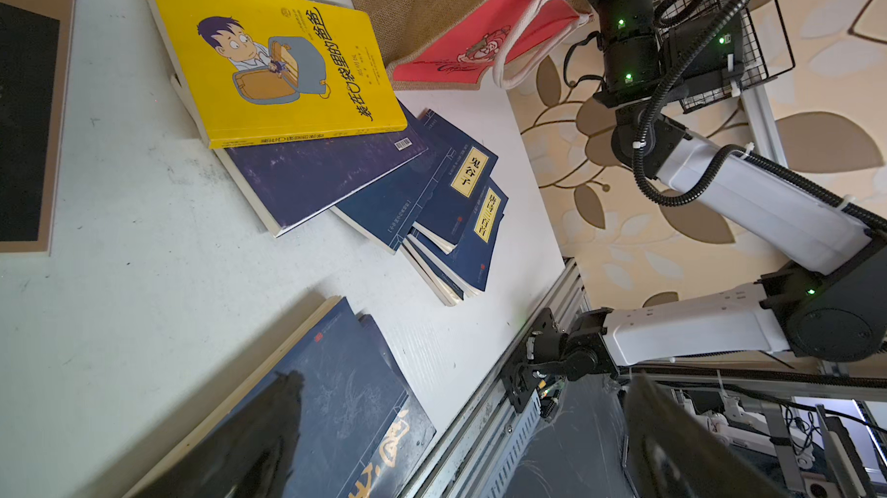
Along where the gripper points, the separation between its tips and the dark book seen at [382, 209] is 265 millimetres.
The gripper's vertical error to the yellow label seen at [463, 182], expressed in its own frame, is 92 millimetres down.
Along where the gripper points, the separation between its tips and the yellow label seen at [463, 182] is 364 millimetres.
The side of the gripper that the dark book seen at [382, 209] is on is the left.
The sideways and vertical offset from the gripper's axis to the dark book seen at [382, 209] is 92 millimetres left and 80 millimetres down.
